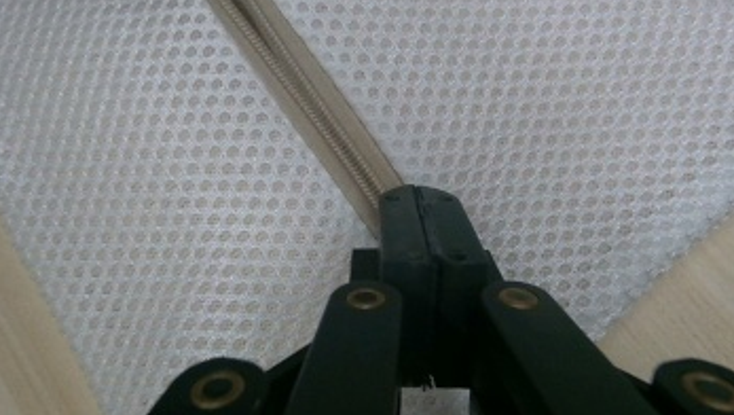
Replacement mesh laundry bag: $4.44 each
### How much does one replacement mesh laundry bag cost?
$4.44 each

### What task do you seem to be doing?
I seem to be working the zip on a mesh item, either opening or closing it.

### From the camera's point of view, is the spot at column 26, row 322 or the spot at column 559, row 212 farther away?
The spot at column 26, row 322

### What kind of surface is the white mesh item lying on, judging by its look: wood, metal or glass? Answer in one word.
Wood

### What's the camera's distance to the point at column 288, row 62? Round it.
11 centimeters

### Compare the depth of the spot at column 136, row 291 and the spot at column 405, row 316. Which is farther?
The spot at column 136, row 291

### How long would a straight line from the point at column 288, row 62 to the spot at column 405, row 316 be? Round it.
6 centimeters

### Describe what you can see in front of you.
A white mesh fabric item with a beige zip running diagonally across it lies on a light wood-look surface. My dark gripper is in the lower part of the view, with its closed fingertips at the zip. Brass-coloured rings are visible at the gripper's joints.

